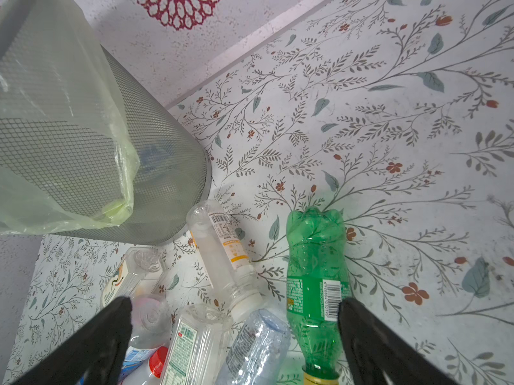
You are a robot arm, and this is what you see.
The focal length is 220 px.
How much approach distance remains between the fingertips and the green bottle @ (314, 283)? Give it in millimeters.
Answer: ~79 millimeters
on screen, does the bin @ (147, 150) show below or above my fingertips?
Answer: Above
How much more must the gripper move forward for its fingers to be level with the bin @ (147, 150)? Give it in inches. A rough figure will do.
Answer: ~8 inches
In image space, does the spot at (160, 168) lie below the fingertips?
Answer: No
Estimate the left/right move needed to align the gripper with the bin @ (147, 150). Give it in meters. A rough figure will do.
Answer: Left 0.11 meters
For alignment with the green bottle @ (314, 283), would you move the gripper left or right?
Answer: Right
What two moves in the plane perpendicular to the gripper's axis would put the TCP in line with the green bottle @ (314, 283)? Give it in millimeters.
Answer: Right 74 millimeters, then down 77 millimeters
